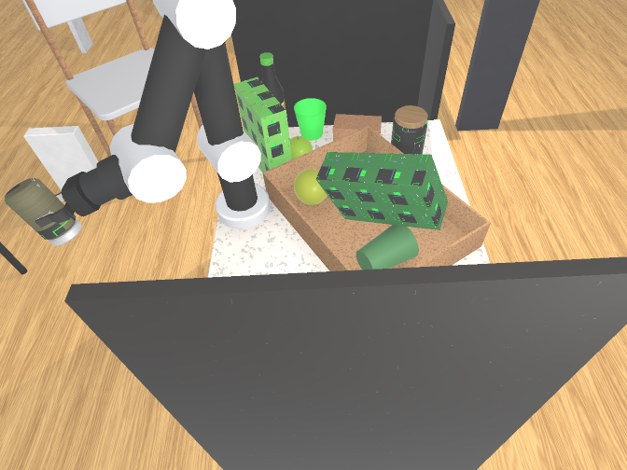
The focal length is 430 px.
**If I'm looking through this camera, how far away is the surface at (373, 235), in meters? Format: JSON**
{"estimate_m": 0.937}

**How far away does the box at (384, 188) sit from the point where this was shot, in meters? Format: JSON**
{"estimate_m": 0.742}

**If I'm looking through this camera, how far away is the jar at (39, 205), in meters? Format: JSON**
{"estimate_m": 0.715}

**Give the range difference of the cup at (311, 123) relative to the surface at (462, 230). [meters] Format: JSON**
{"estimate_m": 0.185}

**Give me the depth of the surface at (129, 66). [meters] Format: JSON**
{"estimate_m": 2.027}

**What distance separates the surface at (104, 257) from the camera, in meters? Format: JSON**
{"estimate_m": 1.890}

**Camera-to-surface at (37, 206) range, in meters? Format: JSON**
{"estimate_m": 0.713}

